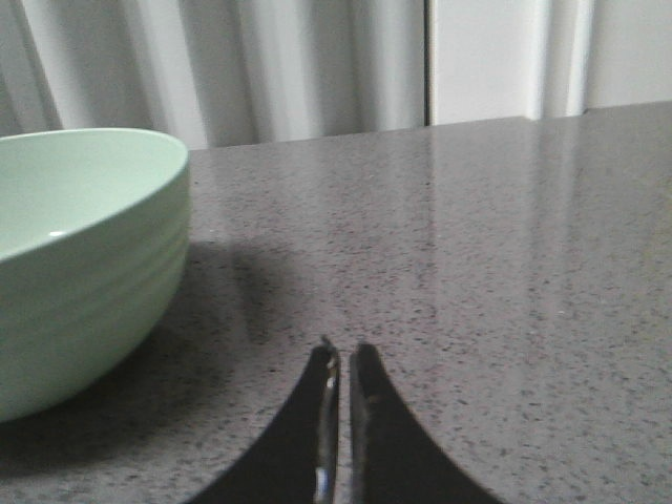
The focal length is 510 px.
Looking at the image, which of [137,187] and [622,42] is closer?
[137,187]

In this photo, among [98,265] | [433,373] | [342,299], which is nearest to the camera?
[98,265]

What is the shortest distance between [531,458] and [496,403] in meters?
0.029

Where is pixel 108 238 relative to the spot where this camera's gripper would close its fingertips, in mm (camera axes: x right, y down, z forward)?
(-83, -33, 66)

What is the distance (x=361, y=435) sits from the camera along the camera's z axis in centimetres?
8.0

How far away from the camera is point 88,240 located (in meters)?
0.176

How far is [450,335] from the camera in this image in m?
0.259

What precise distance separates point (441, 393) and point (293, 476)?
0.167 meters

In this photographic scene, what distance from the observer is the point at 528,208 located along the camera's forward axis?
1.276 feet

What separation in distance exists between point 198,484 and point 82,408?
0.256 ft

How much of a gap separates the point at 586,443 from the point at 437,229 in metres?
0.195

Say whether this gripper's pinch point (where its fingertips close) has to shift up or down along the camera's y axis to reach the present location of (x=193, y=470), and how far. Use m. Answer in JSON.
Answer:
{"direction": "down", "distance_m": 0.057}

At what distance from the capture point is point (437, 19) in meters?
0.574

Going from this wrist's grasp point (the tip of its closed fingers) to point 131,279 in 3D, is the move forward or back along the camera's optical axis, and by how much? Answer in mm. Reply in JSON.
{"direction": "forward", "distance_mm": 84}

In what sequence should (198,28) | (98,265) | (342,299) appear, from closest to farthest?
(98,265), (342,299), (198,28)

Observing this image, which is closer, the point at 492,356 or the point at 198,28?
the point at 492,356

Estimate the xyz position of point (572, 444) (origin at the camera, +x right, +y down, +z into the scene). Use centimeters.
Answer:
(8.7, 7.7, 19.5)

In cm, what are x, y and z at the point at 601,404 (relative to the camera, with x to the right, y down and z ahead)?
(10.6, 6.7, 21.1)

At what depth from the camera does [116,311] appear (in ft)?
0.654

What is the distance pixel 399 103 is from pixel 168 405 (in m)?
0.477

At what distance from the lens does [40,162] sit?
316 mm

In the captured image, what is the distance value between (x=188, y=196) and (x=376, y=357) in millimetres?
159

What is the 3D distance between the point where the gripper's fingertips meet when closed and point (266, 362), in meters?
0.143

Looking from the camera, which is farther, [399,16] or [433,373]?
[399,16]

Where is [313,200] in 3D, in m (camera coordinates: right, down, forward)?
(-0.023, -0.036, 0.444)

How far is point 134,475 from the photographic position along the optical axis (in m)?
0.200

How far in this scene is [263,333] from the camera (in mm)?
276
